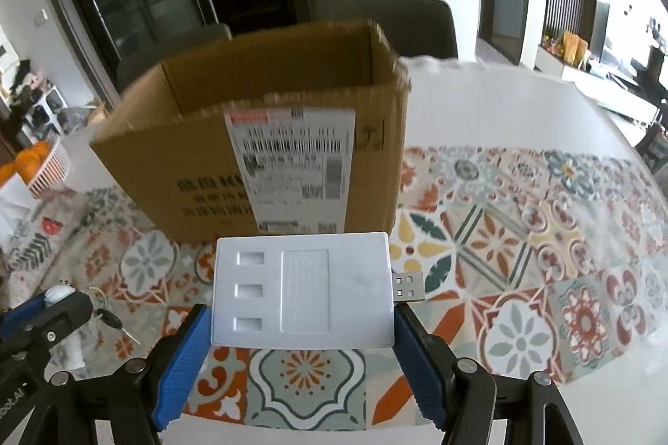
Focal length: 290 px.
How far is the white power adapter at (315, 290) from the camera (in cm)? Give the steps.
Actual span ≈ 4.7 cm
Edge pixels: (314, 235), (318, 348)
Span in the image = √((318 − 314)² + (348 − 235)²) = 113 px
Depth = focal length × actual span / span in the image = 290 × 4.7 / 113 = 12.1 cm
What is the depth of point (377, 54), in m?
0.205
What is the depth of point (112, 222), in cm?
34.4
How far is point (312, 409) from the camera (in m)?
0.186
